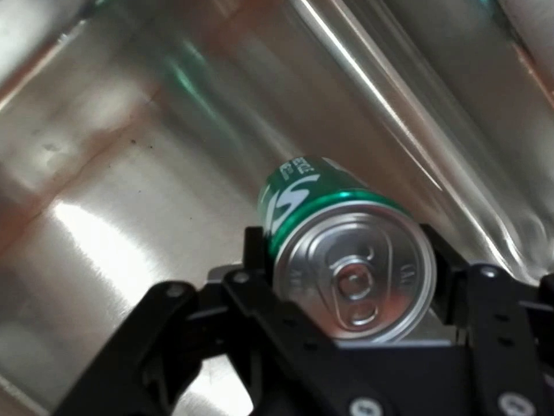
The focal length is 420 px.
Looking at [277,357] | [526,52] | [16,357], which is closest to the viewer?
[277,357]

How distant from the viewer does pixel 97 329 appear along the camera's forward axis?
292 millimetres

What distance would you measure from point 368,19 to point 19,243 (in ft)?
0.866

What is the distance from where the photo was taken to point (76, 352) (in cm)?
29.3

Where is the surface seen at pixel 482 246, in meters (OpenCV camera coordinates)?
(0.153, 0.029, 0.322)

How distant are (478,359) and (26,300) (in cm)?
28.8

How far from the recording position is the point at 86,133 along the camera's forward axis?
257 mm

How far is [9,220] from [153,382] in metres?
0.226

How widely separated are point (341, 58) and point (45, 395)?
0.309 meters

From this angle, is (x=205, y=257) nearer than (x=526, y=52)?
No

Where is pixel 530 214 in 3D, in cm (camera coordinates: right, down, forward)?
(18.0, 0.4, 30.9)

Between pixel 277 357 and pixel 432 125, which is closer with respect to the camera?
pixel 277 357

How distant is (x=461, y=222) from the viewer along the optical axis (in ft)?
1.035

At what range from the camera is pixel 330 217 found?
0.464ft

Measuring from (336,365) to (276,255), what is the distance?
65mm

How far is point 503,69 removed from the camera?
0.223m

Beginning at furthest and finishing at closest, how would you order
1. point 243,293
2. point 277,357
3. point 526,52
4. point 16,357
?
point 16,357 → point 526,52 → point 243,293 → point 277,357

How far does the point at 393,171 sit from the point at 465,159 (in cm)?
5.0

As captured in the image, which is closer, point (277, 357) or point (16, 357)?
point (277, 357)

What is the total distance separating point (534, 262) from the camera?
31.8 centimetres

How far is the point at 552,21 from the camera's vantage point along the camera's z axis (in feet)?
0.640

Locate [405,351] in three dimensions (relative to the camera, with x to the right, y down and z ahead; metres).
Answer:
(0.029, 0.032, 0.096)

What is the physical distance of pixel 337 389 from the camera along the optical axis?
0.243 feet
